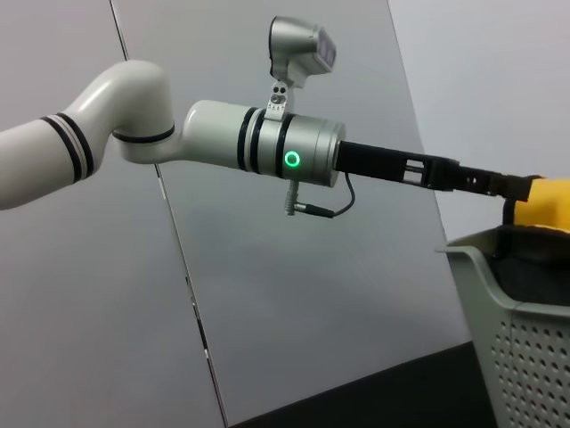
[request] I'd like to know how much farther the grey panelled wall at pixel (x=294, y=293) is than the surface at (x=556, y=317) from where the camera is.
[reply] The gap is 46.0 centimeters.
[request] The surface at (x=75, y=19) to the grey panelled wall at pixel (x=294, y=293), how far?
[reply] Best guess: 46.6 centimeters.
[request] Given the surface at (x=20, y=185) and the surface at (x=271, y=122), return the one farther from the camera.
[reply] The surface at (x=271, y=122) is further away.
[request] Estimate how far from the lens the surface at (x=487, y=220) is.
[reply] I'd estimate 74.6 centimeters.
[request] Would you say the surface at (x=75, y=19) sits under 35 centimeters away from the camera?
[reply] No
[request] Does the surface at (x=216, y=215) sit beyond the 40 centimeters mark from the camera?
[reply] Yes
[request] From the camera, how far is the surface at (x=395, y=338)?
[reply] Roughly 80.4 centimeters from the viewpoint.
